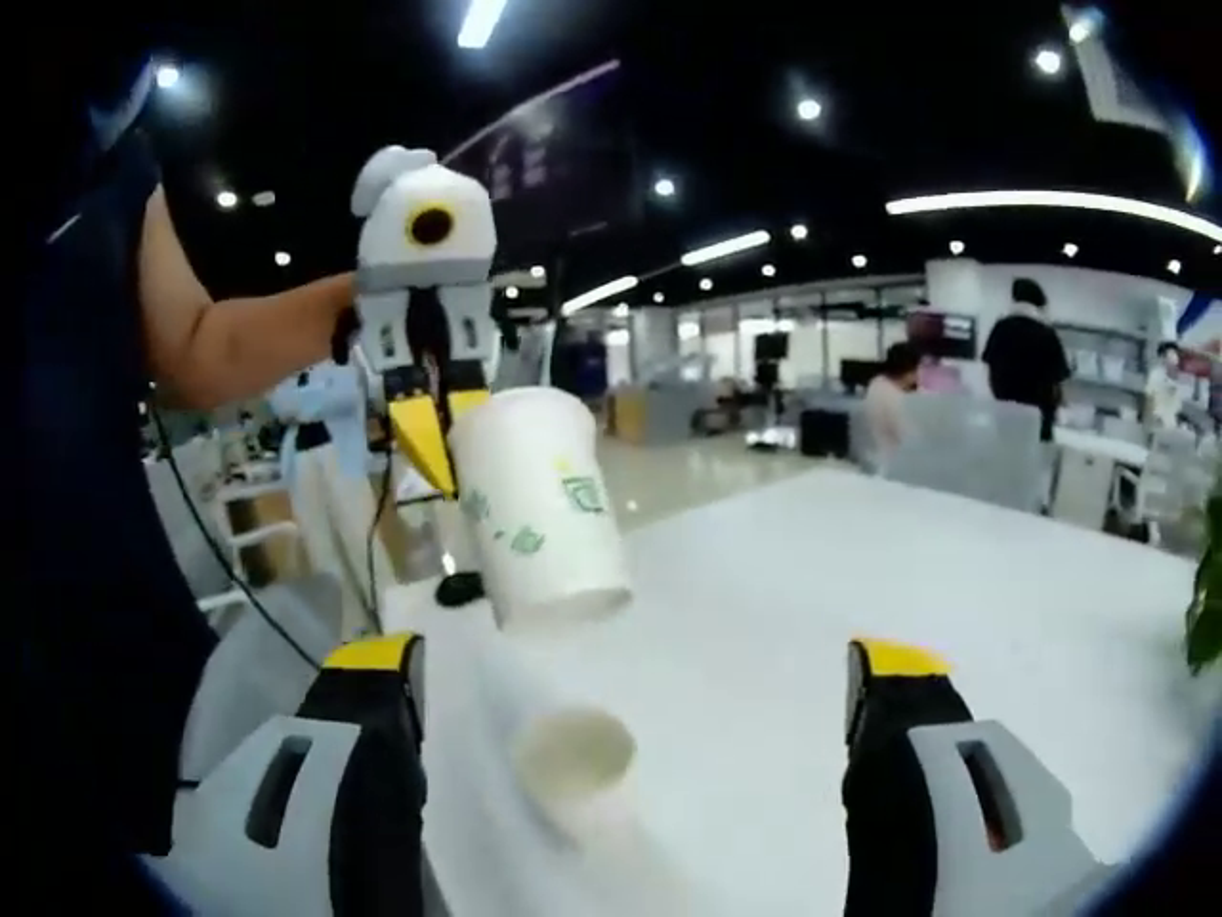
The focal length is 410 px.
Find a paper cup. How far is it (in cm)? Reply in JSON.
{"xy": [531, 491], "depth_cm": 13.9}
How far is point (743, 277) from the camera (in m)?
5.585
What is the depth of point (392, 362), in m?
0.170
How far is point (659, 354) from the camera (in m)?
5.990
